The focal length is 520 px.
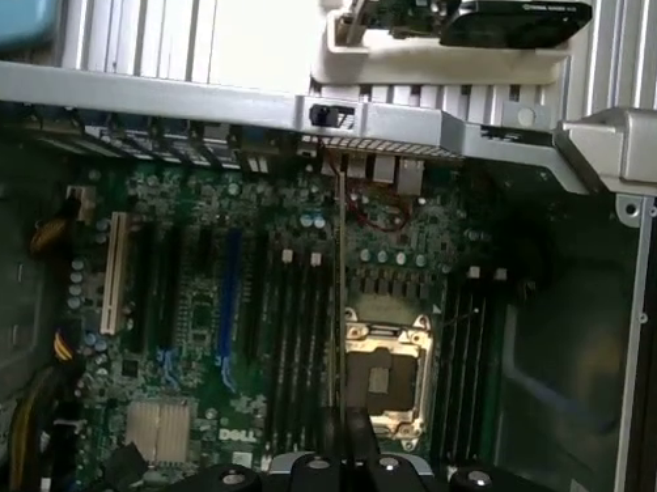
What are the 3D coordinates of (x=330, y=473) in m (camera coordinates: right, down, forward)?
(0.000, 0.046, 0.106)

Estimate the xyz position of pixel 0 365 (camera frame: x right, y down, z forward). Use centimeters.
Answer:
(-19.3, 7.1, 29.4)

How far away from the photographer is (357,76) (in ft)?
1.302

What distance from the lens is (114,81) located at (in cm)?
21.8

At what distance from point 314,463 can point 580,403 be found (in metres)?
0.240

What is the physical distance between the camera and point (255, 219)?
0.378 meters

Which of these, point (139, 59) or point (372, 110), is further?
point (139, 59)

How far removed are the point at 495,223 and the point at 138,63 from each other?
0.298 metres

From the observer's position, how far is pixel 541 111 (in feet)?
0.835

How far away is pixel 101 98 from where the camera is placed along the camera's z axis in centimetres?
21.8

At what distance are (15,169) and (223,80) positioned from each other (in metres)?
0.165

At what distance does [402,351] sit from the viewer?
390 mm

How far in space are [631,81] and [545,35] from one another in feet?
0.382

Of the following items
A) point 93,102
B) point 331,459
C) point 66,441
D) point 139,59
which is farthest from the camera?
point 139,59

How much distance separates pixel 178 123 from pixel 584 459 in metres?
0.281

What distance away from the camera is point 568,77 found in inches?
16.51

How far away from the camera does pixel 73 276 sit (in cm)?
35.7

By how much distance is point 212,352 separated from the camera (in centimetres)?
37.7

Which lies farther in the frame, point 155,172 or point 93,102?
point 155,172

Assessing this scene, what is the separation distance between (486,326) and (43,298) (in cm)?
31.8

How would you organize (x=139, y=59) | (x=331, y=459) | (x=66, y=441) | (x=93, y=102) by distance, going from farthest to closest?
(x=139, y=59)
(x=66, y=441)
(x=93, y=102)
(x=331, y=459)

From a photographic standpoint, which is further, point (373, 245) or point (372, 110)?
point (373, 245)

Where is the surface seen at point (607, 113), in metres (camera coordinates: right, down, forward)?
(0.138, -0.066, 0.258)
